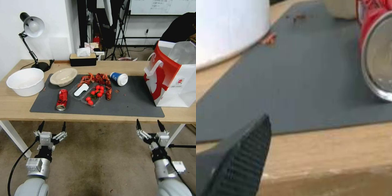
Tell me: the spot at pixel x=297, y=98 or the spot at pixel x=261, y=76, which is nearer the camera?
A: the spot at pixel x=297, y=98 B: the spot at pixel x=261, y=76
A
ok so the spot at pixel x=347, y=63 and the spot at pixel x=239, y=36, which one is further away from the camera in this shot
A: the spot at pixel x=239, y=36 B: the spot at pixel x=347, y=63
A
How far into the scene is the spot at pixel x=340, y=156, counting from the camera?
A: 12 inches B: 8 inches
B
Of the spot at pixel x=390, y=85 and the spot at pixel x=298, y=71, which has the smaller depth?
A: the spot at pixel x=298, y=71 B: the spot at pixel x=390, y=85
B
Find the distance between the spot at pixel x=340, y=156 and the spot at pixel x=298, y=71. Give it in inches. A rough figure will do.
5 inches
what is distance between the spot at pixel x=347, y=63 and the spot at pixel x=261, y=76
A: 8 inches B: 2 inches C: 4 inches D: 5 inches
C
